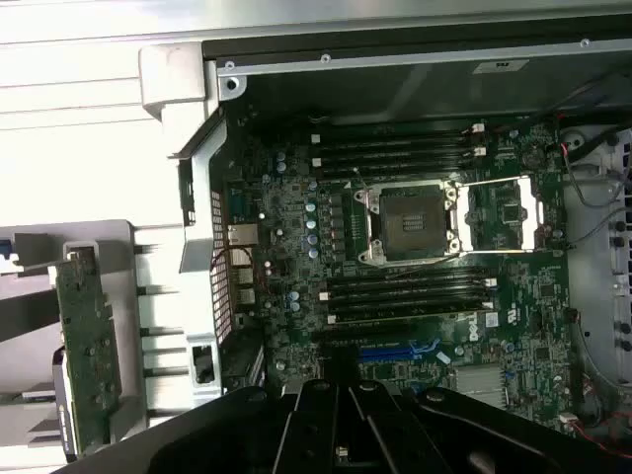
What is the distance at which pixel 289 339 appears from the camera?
352mm

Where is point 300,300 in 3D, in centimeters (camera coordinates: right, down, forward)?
(-1.3, 5.3, 35.0)

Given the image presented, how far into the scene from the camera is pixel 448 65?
0.779 ft

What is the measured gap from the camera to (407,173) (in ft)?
1.146

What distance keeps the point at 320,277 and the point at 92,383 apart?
206mm

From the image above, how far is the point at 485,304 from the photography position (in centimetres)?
34.3

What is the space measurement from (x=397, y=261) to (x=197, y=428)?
28.2 centimetres

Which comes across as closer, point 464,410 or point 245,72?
point 464,410

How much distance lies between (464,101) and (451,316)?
186 millimetres

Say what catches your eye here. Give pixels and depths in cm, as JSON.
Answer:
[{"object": "gpu", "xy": [90, 345], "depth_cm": 31.0}]

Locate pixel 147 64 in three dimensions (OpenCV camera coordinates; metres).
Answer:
(-0.087, -0.092, 0.200)

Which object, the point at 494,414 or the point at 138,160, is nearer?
the point at 494,414

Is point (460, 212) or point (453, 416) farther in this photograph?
point (460, 212)

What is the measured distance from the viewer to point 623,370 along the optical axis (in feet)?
1.201

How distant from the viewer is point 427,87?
0.276 metres

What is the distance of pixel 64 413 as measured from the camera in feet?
0.953

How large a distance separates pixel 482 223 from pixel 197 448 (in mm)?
327

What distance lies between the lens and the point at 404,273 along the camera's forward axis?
350mm
